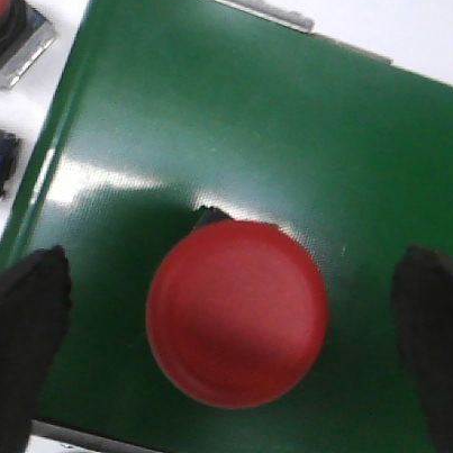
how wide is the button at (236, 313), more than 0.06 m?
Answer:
no
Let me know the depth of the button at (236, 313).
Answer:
approx. 0.126 m
